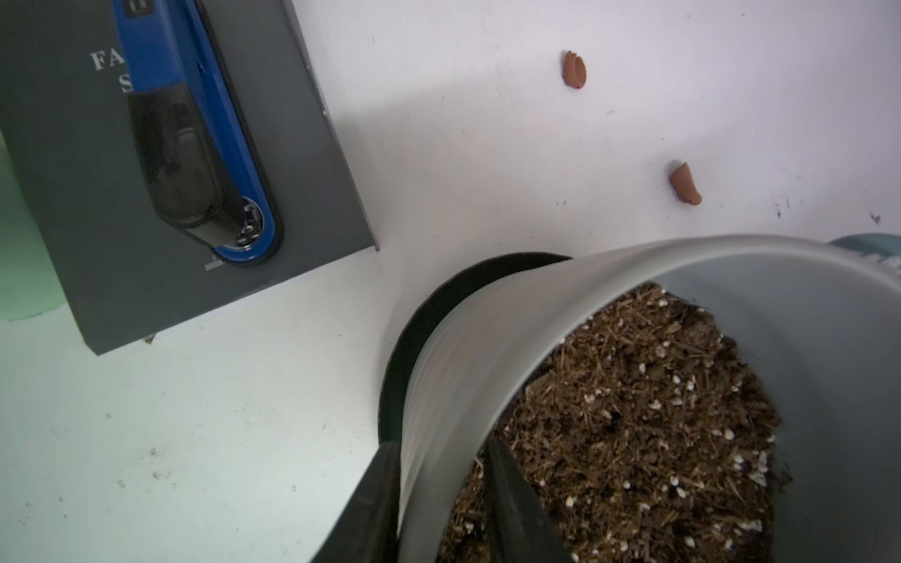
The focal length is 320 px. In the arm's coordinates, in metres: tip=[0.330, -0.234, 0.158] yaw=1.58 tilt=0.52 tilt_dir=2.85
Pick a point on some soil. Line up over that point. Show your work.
Soil: at (636, 427)
Going straight down, the gripper lands at: (445, 456)
Error right in the picture: about 0.111 m
Error up in the picture: about -0.021 m (as if seen from straight overhead; perspective puts the point's pixel above the landing spot)
Picture right, in the arm's axes = (cos(yaw), sin(yaw)) = (cos(1.58), sin(1.58)) = (-0.009, 1.000)
Picture up, in the arm's axes = (-sin(yaw), cos(yaw)) = (-1.000, -0.009)
Move = error right * picture right + error up * picture up = 0.111 * (-0.009, 1.000) + (-0.021) * (-1.000, -0.009) = (0.020, 0.111) m
Target = tip + move = (0.330, -0.234) + (0.020, 0.111) = (0.350, -0.123) m
Distance to move = sqrt(0.020^2 + 0.111^2) = 0.113 m
Lined up before the move (within 0.02 m)? 0.113 >= 0.02, so no
